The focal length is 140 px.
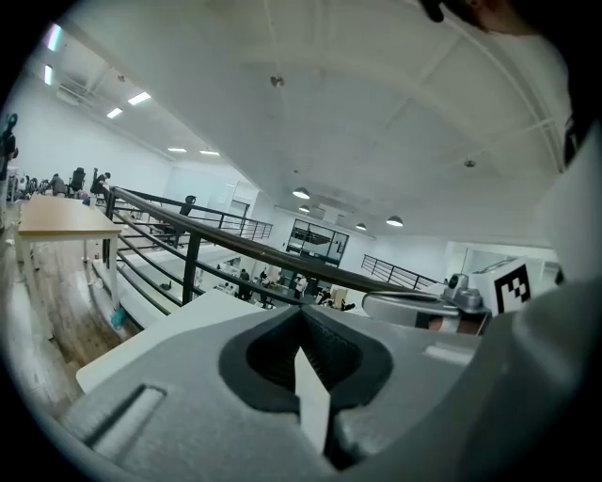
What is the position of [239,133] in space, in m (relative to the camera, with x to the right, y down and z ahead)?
(-1.284, -2.239, 2.475)

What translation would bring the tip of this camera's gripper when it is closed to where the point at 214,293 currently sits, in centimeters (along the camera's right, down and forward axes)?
(-39.5, 19.6, 45.8)

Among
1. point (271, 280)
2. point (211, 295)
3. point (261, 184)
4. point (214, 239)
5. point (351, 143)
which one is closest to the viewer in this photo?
point (211, 295)

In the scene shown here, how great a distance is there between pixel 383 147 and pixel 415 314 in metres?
3.963

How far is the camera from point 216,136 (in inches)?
79.91

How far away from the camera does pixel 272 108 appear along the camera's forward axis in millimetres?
2558

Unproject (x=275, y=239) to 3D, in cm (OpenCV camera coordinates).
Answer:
(-150.9, 6.0, 852.8)

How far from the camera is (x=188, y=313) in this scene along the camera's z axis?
38.9cm

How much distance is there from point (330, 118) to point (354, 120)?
506mm

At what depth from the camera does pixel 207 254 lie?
2.985m

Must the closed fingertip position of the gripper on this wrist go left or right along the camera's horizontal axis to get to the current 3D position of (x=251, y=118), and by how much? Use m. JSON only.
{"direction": "left", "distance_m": 1.062}

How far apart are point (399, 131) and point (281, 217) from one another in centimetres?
708.8

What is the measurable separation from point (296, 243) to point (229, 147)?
665.9 cm

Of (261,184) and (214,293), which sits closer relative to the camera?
(214,293)

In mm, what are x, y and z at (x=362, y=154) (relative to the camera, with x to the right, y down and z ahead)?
(1655, -2218, 3264)

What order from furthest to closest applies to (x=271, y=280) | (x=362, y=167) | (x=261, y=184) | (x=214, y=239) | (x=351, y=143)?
(x=271, y=280) > (x=261, y=184) > (x=362, y=167) > (x=351, y=143) > (x=214, y=239)

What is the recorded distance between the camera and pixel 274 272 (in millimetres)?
8682

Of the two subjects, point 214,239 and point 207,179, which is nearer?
point 214,239

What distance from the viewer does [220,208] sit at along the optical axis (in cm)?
530.2

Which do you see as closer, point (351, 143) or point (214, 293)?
point (214, 293)

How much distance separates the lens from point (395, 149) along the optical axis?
2642mm

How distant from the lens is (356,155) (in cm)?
338.6

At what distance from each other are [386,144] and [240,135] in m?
3.280

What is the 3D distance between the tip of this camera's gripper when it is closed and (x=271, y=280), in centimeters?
911.5

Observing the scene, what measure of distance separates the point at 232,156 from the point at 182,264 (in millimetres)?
2479

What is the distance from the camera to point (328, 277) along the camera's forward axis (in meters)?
0.683

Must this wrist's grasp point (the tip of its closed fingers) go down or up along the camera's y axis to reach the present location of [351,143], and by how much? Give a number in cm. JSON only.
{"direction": "up", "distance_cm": 241.8}
